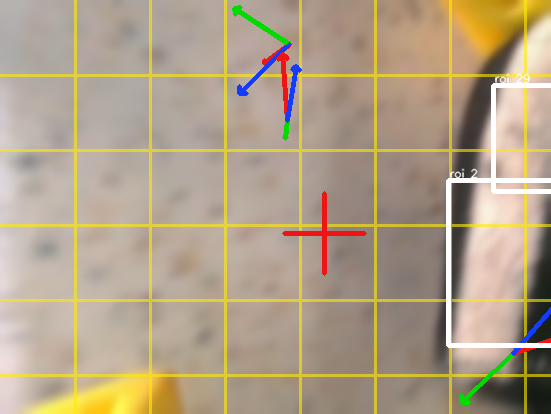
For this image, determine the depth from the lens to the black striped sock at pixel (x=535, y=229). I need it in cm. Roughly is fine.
10cm.
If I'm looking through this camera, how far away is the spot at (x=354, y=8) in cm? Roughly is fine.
14cm.
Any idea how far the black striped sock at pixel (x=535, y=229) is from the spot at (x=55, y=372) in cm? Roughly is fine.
9cm.
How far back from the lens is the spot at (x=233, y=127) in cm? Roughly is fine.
14cm.
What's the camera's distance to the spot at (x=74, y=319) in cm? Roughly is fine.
14cm.
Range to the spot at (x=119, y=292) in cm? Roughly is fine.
14cm.
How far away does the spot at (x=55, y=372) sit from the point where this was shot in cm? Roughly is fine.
13cm.
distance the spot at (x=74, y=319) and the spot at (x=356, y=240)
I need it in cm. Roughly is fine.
5cm.
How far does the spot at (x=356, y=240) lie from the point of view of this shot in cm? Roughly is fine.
14cm.
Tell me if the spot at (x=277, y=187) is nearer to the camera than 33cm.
Yes.
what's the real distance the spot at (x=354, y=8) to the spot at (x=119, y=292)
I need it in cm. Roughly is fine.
7cm.
